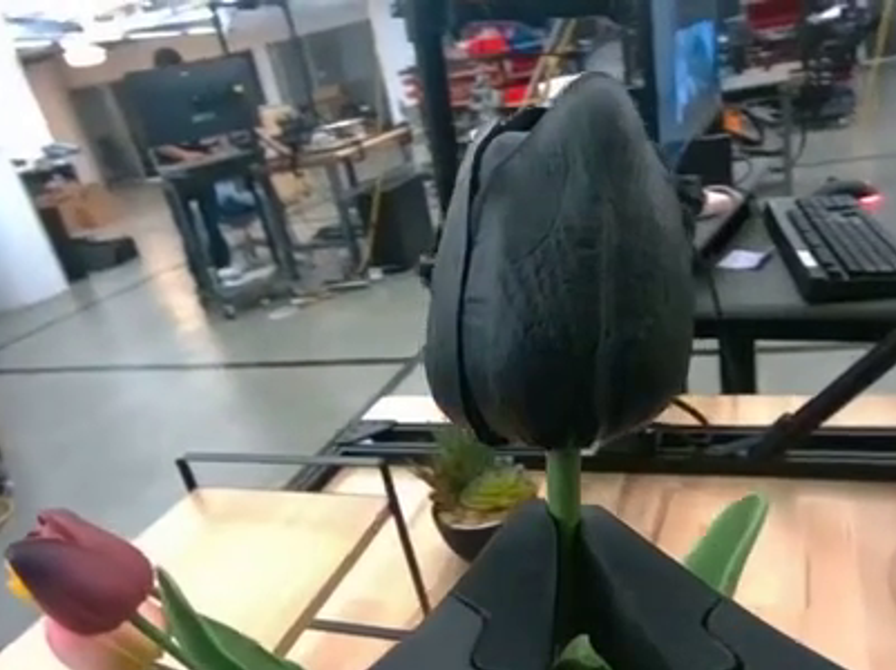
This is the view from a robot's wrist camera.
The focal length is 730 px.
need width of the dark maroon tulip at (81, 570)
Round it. 4 centimetres.
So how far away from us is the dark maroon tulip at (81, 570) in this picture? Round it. 24 centimetres.
